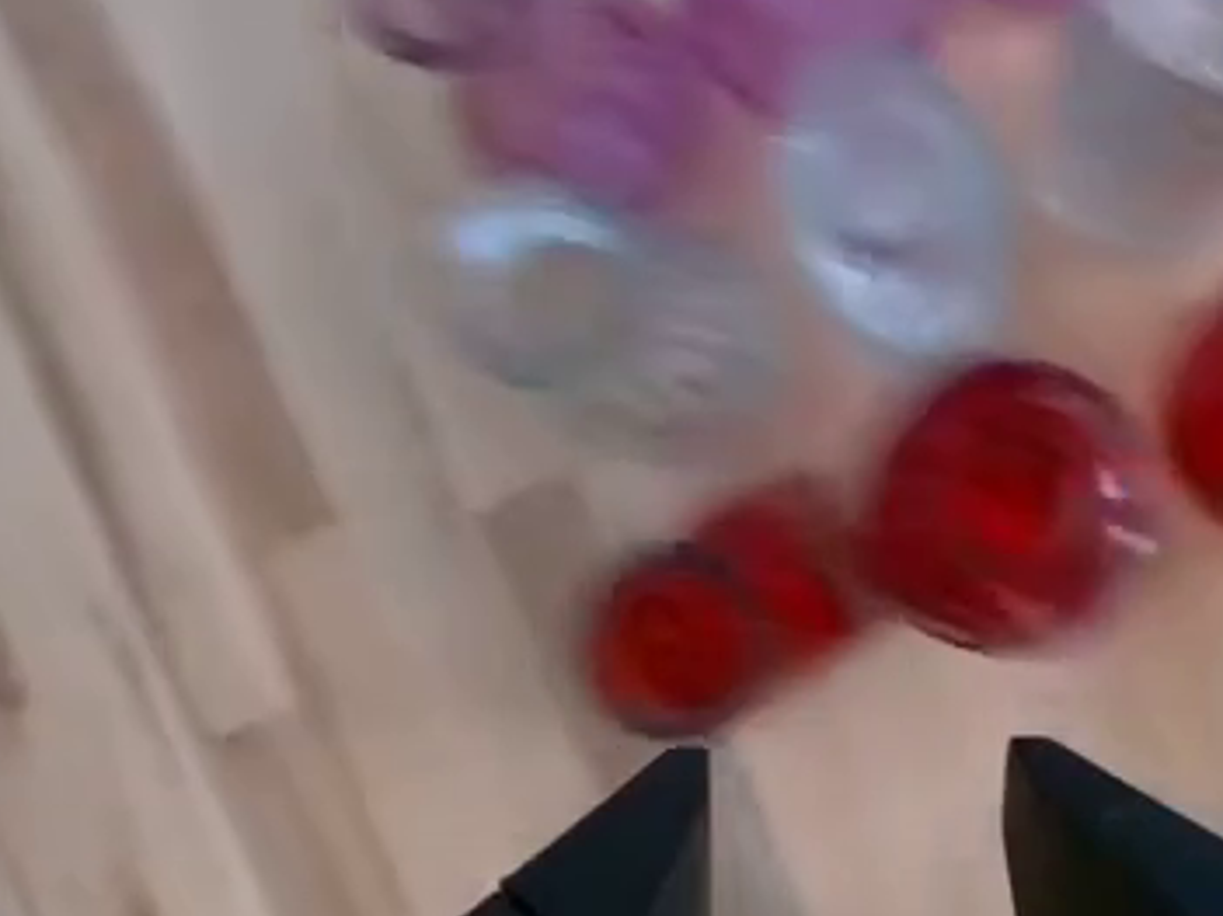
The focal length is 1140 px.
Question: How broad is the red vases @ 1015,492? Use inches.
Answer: Approximately 1.7 inches.

